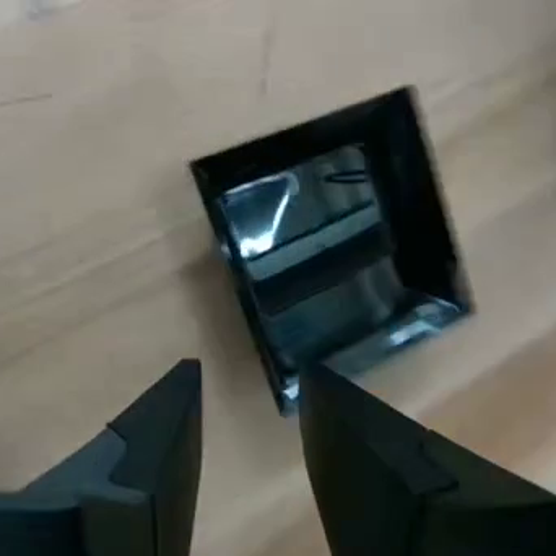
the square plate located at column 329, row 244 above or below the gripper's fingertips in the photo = above
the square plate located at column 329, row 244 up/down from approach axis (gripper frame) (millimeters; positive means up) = 22
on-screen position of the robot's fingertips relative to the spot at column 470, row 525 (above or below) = above
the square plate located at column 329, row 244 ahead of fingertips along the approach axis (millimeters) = 34
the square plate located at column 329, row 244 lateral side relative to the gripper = right
